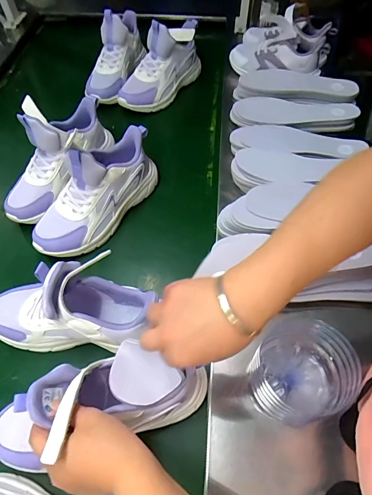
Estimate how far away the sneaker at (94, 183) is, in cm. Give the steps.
Opposite edges: (147, 130), (36, 249)
Physical span across the view: about 27.7 cm
Apparent span = sqrt((147 - 36)^2 + (249 - 130)^2) = 163 px
Focal length: about 340 px
Distance = focal length * physical span / apparent span = 340 * 27.7 / 163 = 57.8 cm
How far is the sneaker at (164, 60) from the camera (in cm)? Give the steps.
Opposite edges: (173, 31), (135, 111)
Physical span across the view: about 20.1 cm
Apparent span = sqrt((173 - 135)^2 + (111 - 31)^2) = 89 px
Distance = focal length * physical span / apparent span = 340 * 20.1 / 89 = 76.8 cm
